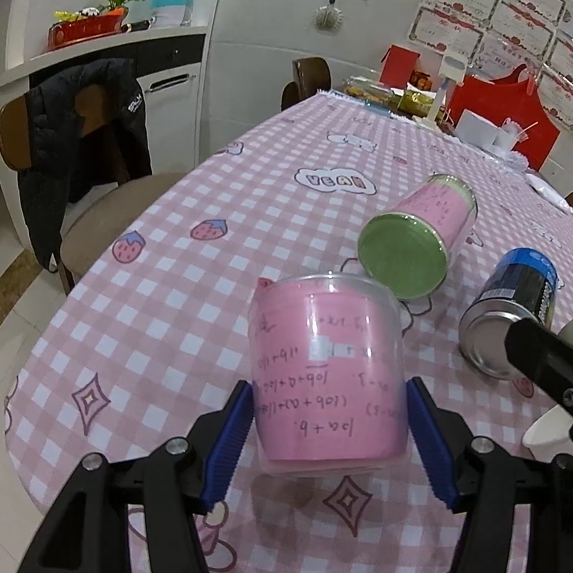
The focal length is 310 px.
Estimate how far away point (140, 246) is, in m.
0.195
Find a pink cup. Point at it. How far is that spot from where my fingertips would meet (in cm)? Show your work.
Where the fingertips would meet: pixel (326, 387), depth ≈ 13.1 cm
Pink cup: pixel (326, 336), depth ≈ 10.0 cm
Forward = object depth - fingertip depth = 10.0 - 13.1 = -3.1 cm
Right of the fingertips ≈ 0.0 cm
Down from the fingertips ≈ -2.5 cm
Distance = √(forward² + right² + down²) = √((-3.1)² + 0.0² + (-2.5)²) = 4.0 cm
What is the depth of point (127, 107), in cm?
56.0
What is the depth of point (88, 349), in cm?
13.8
